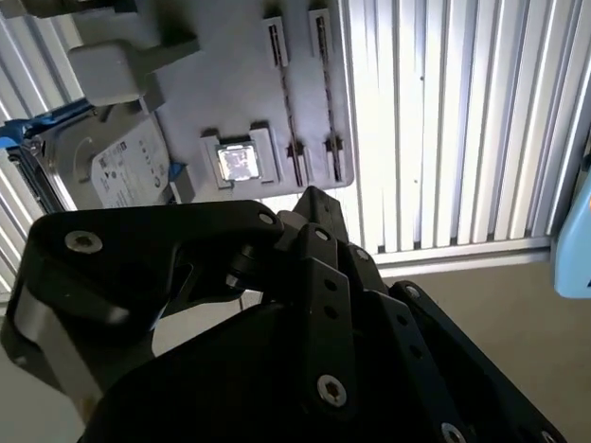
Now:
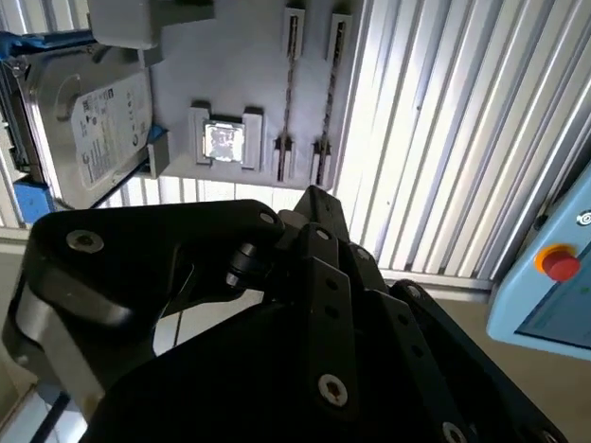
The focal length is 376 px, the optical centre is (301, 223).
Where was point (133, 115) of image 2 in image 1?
[149, 159]
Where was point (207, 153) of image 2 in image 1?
[226, 177]
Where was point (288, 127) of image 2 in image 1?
[295, 132]
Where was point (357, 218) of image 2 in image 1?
[388, 201]
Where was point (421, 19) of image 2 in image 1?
out of view
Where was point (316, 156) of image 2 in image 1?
[329, 154]
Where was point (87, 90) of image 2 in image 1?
[101, 149]
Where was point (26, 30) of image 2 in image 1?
[46, 109]
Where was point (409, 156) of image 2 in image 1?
[425, 130]
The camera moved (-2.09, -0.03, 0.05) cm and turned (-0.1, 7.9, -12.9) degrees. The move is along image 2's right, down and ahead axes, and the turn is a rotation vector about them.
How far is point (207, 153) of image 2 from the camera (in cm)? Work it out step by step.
Same point in image 1: (226, 177)
Lens distortion: small
Without the rotation = (226, 177) rotated by (0.1, -7.9, 12.9) degrees = (184, 153)
Disparity in x = 184 - 207 = -23 px
Pixels from centre = 184 - 301 = -117 px
Depth = (focal length * move right - pixels from centre * move ahead) / disparity = (376 * (-2.09) - (-117) * 0.05) / (-23) = (-785.84 - (-5.85)) / (-23) = -779.99 / (-23) = 33.9 cm
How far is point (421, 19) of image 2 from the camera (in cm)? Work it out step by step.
Same point in image 1: out of view, so can't triangulate
Depth: about 30.0 cm
